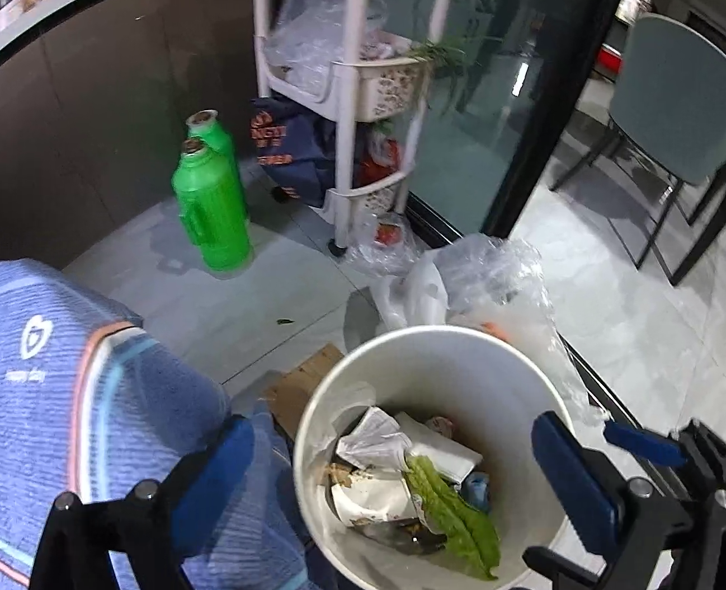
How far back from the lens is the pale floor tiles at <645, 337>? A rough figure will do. Looks like 81 cm.
